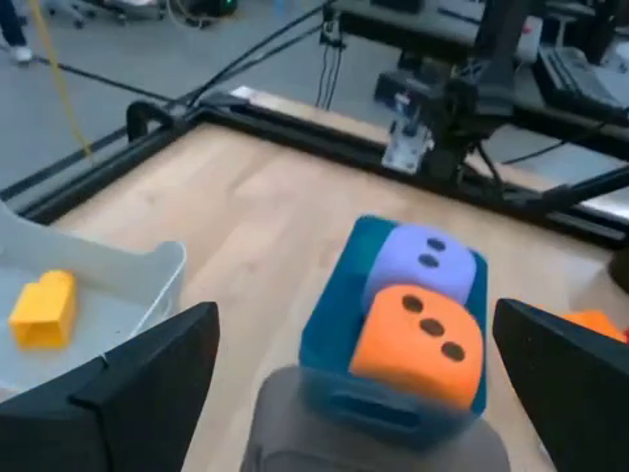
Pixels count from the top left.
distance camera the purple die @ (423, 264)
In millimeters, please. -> 348 millimeters or so.
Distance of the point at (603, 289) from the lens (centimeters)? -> Roughly 49.9 centimeters from the viewpoint.
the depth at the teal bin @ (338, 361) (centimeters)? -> That's 29.0 centimeters.
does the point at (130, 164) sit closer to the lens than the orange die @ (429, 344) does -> no
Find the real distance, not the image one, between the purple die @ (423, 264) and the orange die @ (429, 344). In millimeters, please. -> Estimated: 88 millimeters.
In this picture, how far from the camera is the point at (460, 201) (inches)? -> It's roughly 23.6 inches from the lens.
